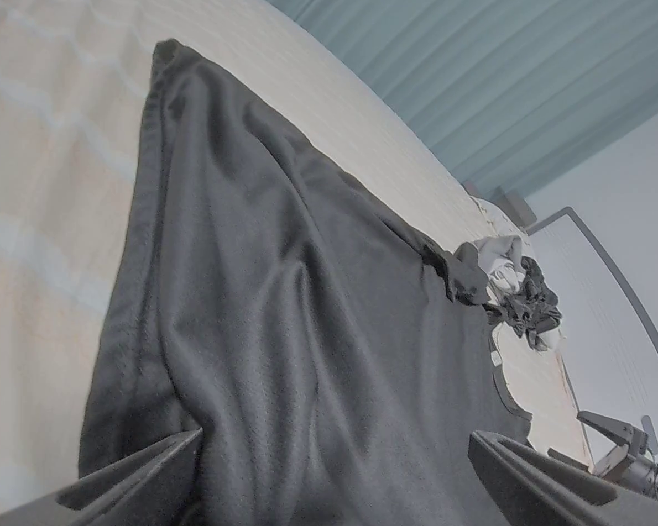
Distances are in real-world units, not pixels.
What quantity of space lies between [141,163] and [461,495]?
313mm

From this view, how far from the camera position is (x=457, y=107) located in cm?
139.3

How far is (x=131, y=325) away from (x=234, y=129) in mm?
169

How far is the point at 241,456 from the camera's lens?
0.094 metres

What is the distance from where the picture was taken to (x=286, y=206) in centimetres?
20.0

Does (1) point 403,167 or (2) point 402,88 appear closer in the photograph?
(1) point 403,167

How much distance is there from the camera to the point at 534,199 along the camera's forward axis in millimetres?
1622

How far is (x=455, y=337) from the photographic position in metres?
0.305

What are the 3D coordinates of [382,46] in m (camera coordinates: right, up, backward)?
(0.257, 1.078, -1.240)

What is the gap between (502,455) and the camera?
0.064m

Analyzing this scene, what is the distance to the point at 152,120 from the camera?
161 millimetres

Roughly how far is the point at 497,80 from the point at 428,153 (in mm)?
701

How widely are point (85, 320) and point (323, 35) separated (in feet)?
5.340

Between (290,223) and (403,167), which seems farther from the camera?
(403,167)

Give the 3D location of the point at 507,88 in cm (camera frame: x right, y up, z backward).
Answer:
(93.8, 96.5, -127.0)

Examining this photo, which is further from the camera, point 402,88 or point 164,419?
point 402,88

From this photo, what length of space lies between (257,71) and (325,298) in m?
0.341

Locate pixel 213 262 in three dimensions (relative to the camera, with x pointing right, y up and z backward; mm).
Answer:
(-57, 1, -137)

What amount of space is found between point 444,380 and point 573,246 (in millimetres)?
1538

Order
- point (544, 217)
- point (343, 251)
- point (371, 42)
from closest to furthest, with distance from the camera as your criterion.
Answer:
1. point (343, 251)
2. point (371, 42)
3. point (544, 217)

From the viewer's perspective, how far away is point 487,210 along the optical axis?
1.324m

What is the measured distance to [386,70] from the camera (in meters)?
1.318

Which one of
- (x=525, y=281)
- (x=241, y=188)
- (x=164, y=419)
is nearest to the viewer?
(x=164, y=419)
